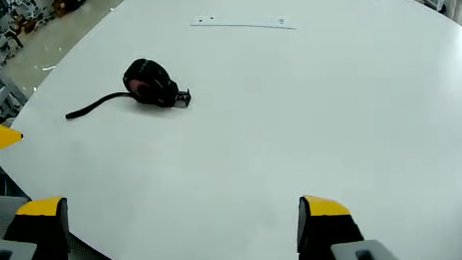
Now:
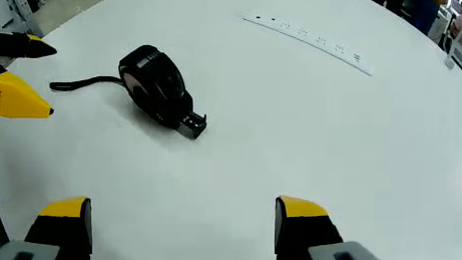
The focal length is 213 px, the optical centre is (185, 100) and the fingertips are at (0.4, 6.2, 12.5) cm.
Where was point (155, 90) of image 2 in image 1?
[154, 83]
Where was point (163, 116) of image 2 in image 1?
[163, 99]
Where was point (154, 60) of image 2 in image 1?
[147, 65]
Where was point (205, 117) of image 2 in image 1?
[188, 91]
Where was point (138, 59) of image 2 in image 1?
[137, 68]
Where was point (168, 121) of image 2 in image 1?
[167, 102]
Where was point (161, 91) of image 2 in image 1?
[158, 82]
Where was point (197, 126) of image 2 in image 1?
[185, 97]
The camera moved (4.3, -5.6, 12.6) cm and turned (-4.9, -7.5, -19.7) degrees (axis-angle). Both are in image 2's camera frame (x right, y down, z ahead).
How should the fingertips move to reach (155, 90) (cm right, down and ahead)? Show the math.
Match in image 1: (154, 83)
Lens distortion: small
With the camera's turn undone = (154, 83) rotated by (4.9, 7.5, 19.7) degrees = (192, 60)
Disparity in x = 192 - 155 = 37 px
Pixels from centre = 192 - 185 = 7 px
Depth = (focal length * move right - pixels from centre * move ahead) / disparity = (213 * 4.3 - 7 * 12.6) / 37 = (915.9 - 88.2) / 37 = 827.7 / 37 = 22.4 cm
Right of the camera = (x - centre x) * depth / focal length = (155 - 185) * 22.4 / 213 = -3.2 cm
Down from the camera = (y - centre y) * depth / focal length = (90 - 100) * 22.4 / 213 = -1.1 cm
From the fingertips = (right, down, depth) - fingertips = (-3.2, -1.1, 22.4) - (0.4, 6.2, 12.5) = (-3.6, -7.3, 9.9) cm
Would closing now pinch that exact spot? no
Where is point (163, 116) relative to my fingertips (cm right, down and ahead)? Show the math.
Match in image 1: (163, 99)
Lens distortion: small
With the camera's turn undone = (163, 99) rotated by (4.9, 7.5, 19.7) degrees = (195, 78)
Disparity in y = 78 - 116 = -38 px
Pixels from centre = 78 - 100 = -22 px
Depth = (focal length * move down - pixels from centre * move ahead) / disparity = (213 * (-5.6) - (-22) * 12.6) / (-38) = (-1192.8 - (-277.2)) / (-38) = -915.6 / (-38) = 24.1 cm
Right of the camera = (x - centre x) * depth / focal length = (163 - 185) * 24.1 / 213 = -2.5 cm
Down from the camera = (y - centre y) * depth / focal length = (116 - 100) * 24.1 / 213 = 1.8 cm
From the fingertips = (right, down, depth) - fingertips = (-2.5, 1.8, 24.1) - (0.4, 6.2, 12.5) = (-2.9, -4.4, 11.6) cm
Would closing now pinch that exact spot? no
